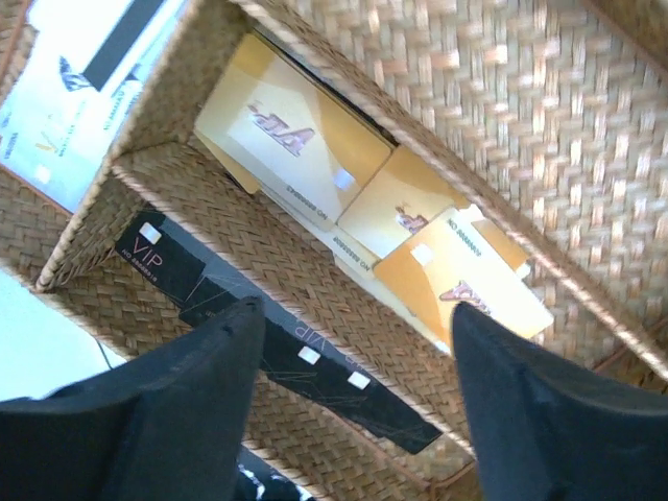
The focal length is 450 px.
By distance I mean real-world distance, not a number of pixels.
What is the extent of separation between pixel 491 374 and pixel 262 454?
163 mm

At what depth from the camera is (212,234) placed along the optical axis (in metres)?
0.194

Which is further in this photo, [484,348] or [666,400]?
[484,348]

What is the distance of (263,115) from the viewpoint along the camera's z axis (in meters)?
0.218

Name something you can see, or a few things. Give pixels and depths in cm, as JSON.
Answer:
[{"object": "woven basket", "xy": [576, 136], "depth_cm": 19.8}, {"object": "credit cards", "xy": [293, 146], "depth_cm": 22.0}]

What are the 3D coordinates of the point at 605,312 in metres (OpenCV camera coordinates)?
(0.104, 0.024, 0.165)

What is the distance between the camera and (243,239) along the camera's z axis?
20.8 centimetres

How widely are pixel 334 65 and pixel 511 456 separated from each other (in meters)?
0.135

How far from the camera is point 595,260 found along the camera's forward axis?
21.5cm

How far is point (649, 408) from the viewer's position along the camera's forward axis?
58 millimetres

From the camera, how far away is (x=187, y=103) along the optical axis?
209 millimetres

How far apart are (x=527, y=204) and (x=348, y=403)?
153 mm

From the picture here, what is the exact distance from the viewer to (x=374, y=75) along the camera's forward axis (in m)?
0.209

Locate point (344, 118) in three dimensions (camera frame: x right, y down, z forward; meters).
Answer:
(0.005, -0.061, 0.209)

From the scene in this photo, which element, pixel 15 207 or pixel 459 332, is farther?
pixel 15 207

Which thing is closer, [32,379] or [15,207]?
[15,207]

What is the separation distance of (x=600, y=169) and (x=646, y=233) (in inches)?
1.56

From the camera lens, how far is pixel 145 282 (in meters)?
0.266
